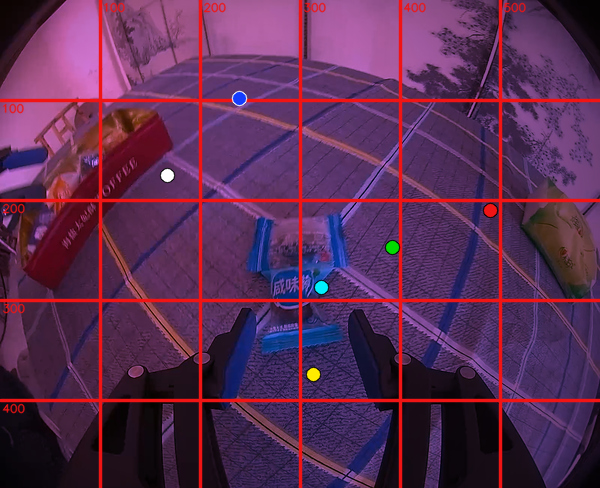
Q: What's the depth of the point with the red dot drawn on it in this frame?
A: 18.0 cm.
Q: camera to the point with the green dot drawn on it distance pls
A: 16.0 cm.
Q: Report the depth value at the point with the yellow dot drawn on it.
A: 12.1 cm.
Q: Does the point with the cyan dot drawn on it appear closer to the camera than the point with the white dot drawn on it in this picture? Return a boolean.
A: True
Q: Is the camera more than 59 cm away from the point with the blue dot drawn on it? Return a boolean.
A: False
